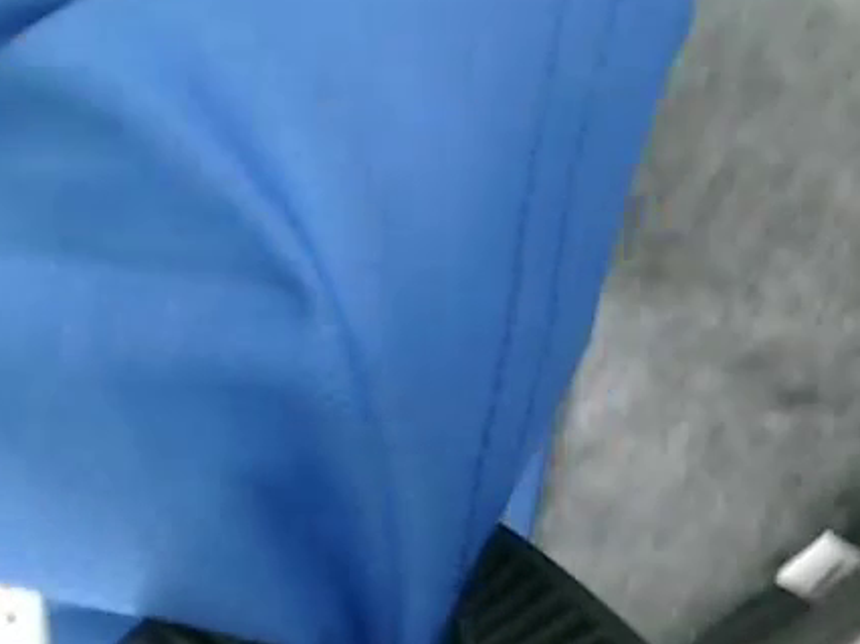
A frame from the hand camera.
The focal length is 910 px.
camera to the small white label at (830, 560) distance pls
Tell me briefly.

The camera is separated from the small white label at (830, 560) by 17.4 cm.

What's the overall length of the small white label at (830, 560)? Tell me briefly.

The length of the small white label at (830, 560) is about 1.5 cm.

